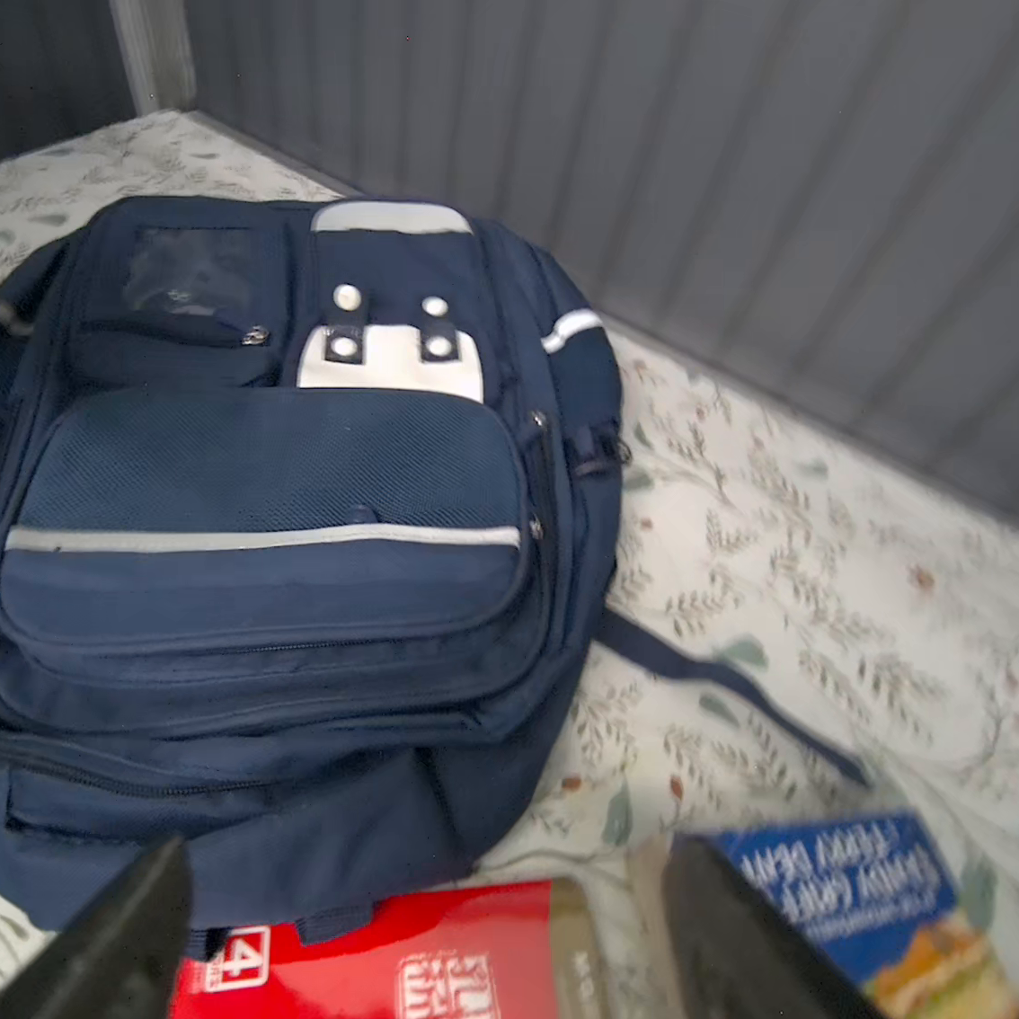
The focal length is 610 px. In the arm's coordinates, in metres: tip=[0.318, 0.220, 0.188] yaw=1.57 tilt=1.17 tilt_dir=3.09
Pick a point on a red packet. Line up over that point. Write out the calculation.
Red packet: at (395, 980)
Where the gripper would land: (370, 987)
Gap right in the picture ≈ 0.009 m
Gap up in the picture ≈ 0.002 m
Picture right, in the arm's axes = (cos(yaw), sin(yaw)) = (cos(1.57), sin(1.57)) = (0.001, 1.000)
Picture up, in the arm's axes = (-sin(yaw), cos(yaw)) = (-1.000, 0.001)
Move = gap right × picture right + gap up × picture up = 0.009 × (0.001, 1.000) + 0.002 × (-1.000, 0.001) = (-0.002, 0.009) m
New position = tip + move = (0.318, 0.220) + (-0.002, 0.009) = (0.316, 0.229) m
Distance to move = √((-0.002)² + 0.009²) = 0.009 m
Lined up before moving (within 0.02 m)? 0.009 < 0.02, so yes
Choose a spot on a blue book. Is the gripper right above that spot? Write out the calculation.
Blue book: at (843, 888)
Where the gripper would land: (370, 987)
Gap right in the picture ≈ 0.186 m
Gap up in the picture ≈ 0.028 m
Picture right, in the arm's axes = (cos(yaw), sin(yaw)) = (cos(1.57), sin(1.57)) = (0.001, 1.000)
Picture up, in the arm's axes = (-sin(yaw), cos(yaw)) = (-1.000, 0.001)
Move = gap right × picture right + gap up × picture up = 0.186 × (0.001, 1.000) + 0.028 × (-1.000, 0.001) = (-0.028, 0.186) m
New position = tip + move = (0.318, 0.220) + (-0.028, 0.186) = (0.290, 0.406) m
Distance to move = √((-0.028)² + 0.186²) = 0.188 m
Lined up (within 0.02 m)? 0.188 ≥ 0.02, so no
